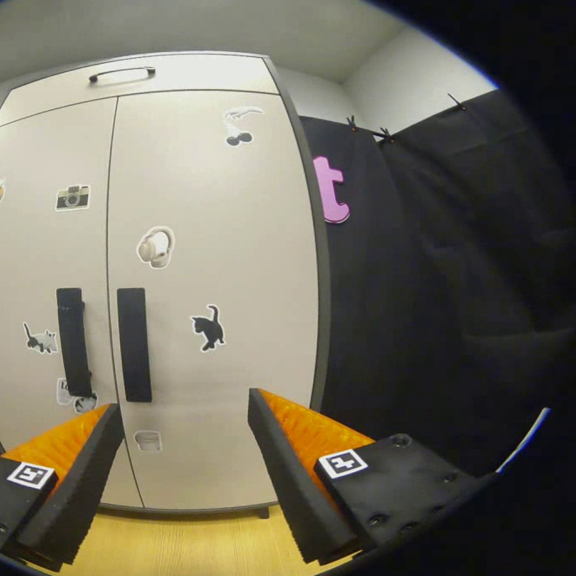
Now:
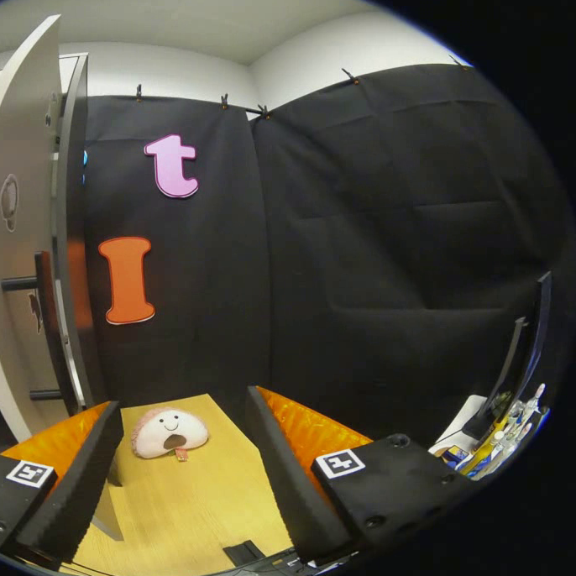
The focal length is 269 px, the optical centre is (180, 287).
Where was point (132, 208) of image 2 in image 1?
hidden
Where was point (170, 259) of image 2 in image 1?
hidden
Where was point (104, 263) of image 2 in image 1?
hidden
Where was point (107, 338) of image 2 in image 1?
hidden
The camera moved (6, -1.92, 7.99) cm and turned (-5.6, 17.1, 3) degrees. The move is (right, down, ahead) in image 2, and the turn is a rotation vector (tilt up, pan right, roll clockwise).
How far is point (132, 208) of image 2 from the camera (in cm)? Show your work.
Match in image 1: hidden, so can't triangulate
Depth ≈ 34.6 cm
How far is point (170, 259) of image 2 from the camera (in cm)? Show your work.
Match in image 1: hidden, so can't triangulate
Depth ≈ 37.3 cm
